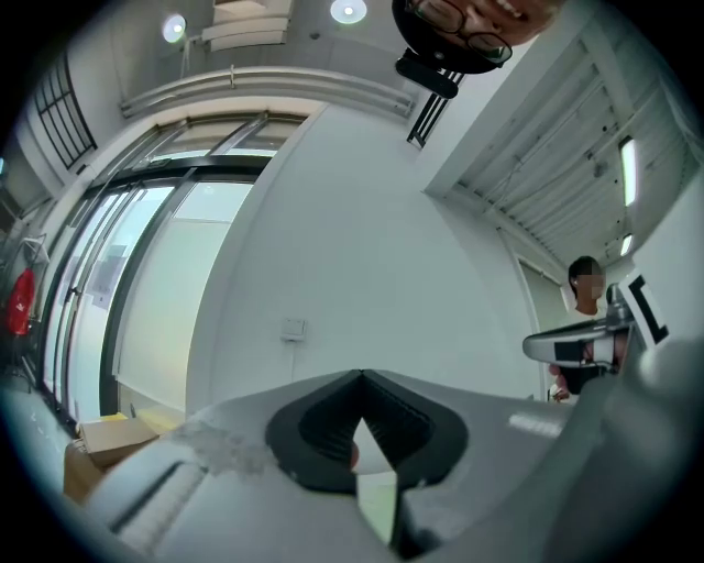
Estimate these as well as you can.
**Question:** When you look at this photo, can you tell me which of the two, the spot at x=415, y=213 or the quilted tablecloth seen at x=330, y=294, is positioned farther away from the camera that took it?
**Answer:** not found

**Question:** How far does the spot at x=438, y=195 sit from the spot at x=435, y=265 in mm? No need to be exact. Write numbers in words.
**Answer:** seven hundred sixty-four millimetres

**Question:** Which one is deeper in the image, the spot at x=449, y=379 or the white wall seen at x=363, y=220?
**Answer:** the white wall seen at x=363, y=220

